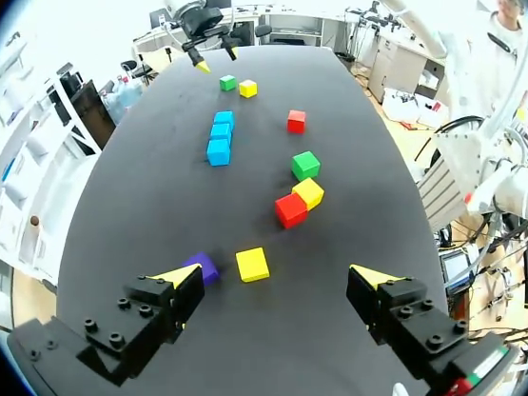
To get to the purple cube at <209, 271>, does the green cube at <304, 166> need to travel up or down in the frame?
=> down
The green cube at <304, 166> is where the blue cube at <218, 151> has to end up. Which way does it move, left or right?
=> right
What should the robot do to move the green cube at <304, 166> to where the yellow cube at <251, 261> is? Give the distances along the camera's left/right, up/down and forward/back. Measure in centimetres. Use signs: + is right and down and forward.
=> -6.8, 11.4, -7.0
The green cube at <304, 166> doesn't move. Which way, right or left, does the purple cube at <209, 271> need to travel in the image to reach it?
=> right
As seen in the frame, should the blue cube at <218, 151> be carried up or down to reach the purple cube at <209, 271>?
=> down
